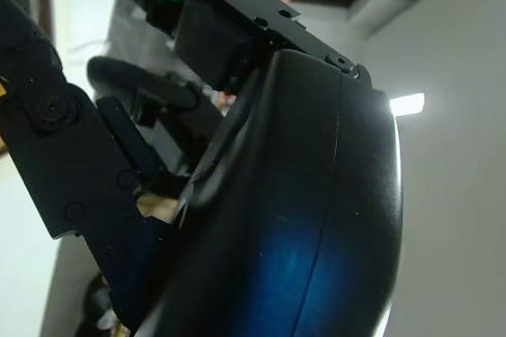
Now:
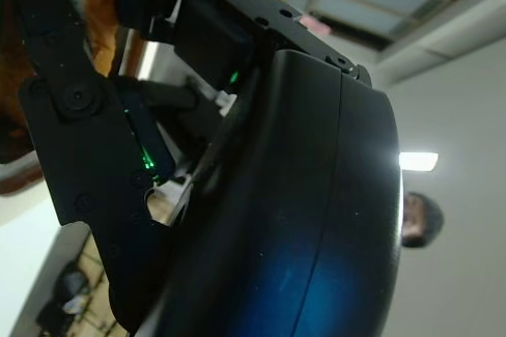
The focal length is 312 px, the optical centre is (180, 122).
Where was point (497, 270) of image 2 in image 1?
[503, 191]
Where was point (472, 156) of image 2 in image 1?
[456, 88]
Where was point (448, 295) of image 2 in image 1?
[463, 226]
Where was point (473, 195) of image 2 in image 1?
[465, 125]
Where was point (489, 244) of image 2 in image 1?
[491, 168]
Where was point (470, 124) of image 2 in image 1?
[448, 59]
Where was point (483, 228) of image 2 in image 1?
[482, 155]
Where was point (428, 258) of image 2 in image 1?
[437, 196]
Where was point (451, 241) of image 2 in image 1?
[454, 174]
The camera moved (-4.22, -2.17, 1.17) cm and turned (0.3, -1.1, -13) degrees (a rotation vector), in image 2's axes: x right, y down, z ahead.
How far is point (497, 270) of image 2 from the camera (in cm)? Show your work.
Same point in image 1: (503, 191)
Lens distortion: too large to triangulate
Estimated depth ≈ 215.3 cm
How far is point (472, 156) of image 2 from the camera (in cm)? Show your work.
Same point in image 1: (456, 88)
Lens distortion: small
Without the rotation = (456, 88) rotated by (-0.3, 1.1, 13) degrees = (467, 154)
Parallax in x = 467 - 472 = -5 px, too small to triangulate
Estimated depth ≈ 286.3 cm
